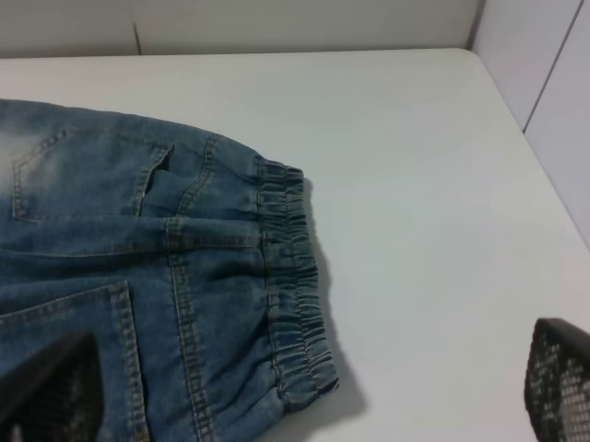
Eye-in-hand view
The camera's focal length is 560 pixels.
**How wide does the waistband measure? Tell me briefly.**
Something like 1.6 inches.

